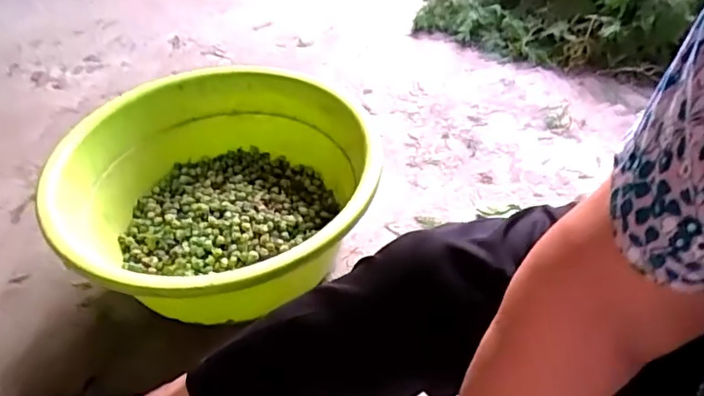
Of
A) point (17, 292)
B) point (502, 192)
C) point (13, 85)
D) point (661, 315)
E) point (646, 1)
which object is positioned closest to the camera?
point (661, 315)

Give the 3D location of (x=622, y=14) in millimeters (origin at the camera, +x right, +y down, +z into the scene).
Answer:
(574, -389, 1148)

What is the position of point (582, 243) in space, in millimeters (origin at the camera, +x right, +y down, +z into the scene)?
(114, 23, 269)

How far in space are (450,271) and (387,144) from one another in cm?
65.1

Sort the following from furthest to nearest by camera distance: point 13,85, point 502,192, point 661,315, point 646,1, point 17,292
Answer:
point 13,85, point 646,1, point 502,192, point 17,292, point 661,315

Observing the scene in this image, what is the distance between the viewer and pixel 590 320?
27.5 centimetres

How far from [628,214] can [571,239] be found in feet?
0.120

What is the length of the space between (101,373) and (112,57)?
870 mm

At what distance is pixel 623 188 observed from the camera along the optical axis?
247mm

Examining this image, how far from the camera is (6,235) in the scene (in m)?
0.904

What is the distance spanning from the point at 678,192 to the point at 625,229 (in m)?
0.033

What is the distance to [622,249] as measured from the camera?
0.251 meters

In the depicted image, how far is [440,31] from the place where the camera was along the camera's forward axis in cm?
132.5

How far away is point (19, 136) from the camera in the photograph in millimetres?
1165

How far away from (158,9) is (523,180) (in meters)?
1.069

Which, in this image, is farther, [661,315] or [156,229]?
[156,229]

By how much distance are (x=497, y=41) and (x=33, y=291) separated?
1.071 m

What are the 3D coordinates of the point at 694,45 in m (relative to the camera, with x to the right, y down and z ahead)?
(0.138, -0.061, 0.218)

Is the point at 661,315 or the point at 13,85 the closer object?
the point at 661,315

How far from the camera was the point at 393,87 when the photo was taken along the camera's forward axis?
1143mm

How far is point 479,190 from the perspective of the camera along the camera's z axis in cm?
94.1

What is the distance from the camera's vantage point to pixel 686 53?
0.733ft

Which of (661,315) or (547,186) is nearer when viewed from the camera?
(661,315)
